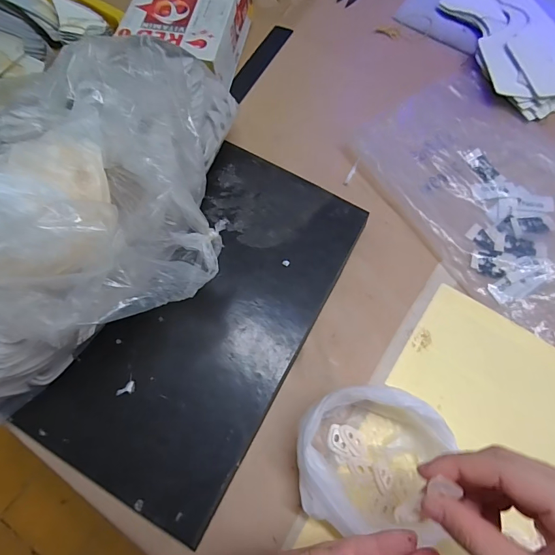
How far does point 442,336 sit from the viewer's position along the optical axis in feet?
1.136

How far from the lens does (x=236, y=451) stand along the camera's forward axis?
0.932 ft

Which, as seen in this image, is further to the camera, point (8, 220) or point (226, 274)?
point (226, 274)

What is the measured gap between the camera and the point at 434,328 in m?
0.350

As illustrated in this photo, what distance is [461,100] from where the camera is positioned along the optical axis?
452 millimetres

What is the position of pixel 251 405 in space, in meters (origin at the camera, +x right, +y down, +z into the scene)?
(-0.020, 0.098, 0.296)

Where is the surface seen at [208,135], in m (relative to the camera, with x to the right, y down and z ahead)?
(-0.059, -0.122, 0.334)

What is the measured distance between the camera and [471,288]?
36.2 centimetres

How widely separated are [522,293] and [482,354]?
72 mm

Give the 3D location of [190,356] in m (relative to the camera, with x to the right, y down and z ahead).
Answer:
(-0.069, 0.063, 0.309)

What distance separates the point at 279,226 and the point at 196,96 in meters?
0.127

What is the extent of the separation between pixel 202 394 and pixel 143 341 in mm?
64

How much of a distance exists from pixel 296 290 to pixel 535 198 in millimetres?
274

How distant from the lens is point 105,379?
297mm

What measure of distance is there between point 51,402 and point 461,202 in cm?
40.3

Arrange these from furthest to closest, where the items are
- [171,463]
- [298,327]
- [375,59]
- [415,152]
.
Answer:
[375,59] → [415,152] → [298,327] → [171,463]

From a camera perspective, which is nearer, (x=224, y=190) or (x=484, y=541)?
(x=484, y=541)

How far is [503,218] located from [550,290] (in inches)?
3.33

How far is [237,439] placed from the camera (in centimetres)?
28.7

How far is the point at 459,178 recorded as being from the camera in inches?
15.91

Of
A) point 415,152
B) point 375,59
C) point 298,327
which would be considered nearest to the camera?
point 298,327

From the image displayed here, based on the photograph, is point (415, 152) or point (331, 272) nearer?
point (331, 272)

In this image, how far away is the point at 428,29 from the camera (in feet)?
1.637
